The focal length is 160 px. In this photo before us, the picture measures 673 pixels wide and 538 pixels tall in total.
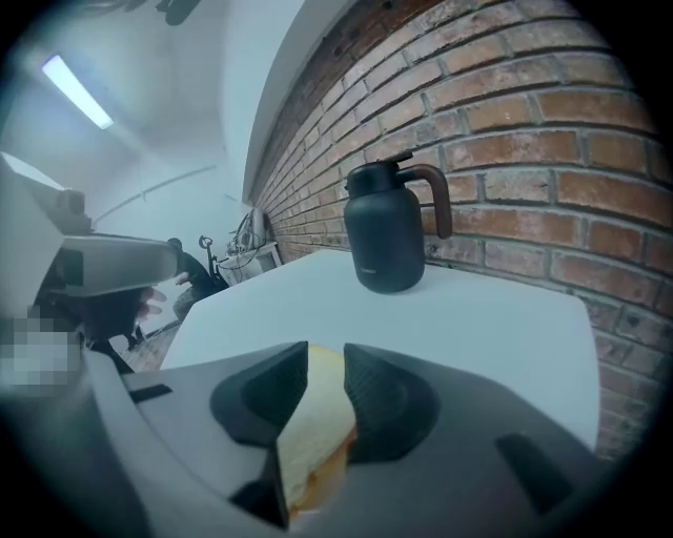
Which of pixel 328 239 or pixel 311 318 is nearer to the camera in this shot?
pixel 311 318

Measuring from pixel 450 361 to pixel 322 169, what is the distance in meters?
0.63

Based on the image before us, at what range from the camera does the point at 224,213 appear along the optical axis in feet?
6.71

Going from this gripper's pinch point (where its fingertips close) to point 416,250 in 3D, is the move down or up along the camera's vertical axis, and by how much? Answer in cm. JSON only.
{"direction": "up", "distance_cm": 8.1}

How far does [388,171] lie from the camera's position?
0.684ft

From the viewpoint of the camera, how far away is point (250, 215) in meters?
1.41

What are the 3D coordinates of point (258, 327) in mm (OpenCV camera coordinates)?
(-141, 113, 277)

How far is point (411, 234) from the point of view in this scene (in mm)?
222

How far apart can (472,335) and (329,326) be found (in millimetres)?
197

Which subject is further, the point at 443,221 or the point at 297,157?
the point at 297,157

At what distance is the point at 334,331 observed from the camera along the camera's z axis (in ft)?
0.74

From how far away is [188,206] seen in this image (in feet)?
5.74

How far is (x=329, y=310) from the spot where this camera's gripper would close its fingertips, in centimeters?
17.6

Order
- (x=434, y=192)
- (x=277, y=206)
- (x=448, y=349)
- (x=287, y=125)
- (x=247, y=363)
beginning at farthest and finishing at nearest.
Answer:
(x=277, y=206)
(x=287, y=125)
(x=434, y=192)
(x=448, y=349)
(x=247, y=363)

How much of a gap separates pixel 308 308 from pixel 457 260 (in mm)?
318

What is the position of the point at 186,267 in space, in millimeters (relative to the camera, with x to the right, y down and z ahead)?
(-1448, -5, 1260)

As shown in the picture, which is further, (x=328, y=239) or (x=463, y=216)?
(x=328, y=239)

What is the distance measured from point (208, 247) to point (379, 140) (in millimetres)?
2087

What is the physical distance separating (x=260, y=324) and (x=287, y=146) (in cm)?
80.6

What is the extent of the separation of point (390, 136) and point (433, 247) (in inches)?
10.48

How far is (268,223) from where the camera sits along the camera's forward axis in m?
1.60

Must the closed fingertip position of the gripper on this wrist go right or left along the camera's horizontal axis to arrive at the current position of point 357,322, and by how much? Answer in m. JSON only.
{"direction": "right", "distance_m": 0.045}

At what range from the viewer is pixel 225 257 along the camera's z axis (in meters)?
1.49

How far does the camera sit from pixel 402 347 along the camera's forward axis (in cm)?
16.8

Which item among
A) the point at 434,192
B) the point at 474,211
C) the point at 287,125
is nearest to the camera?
the point at 434,192

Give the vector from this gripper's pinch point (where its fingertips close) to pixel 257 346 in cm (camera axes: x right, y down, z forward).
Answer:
(-11.4, 7.4, 12.2)

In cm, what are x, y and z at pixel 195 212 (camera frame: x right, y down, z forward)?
(-198.2, -80.2, 181.5)
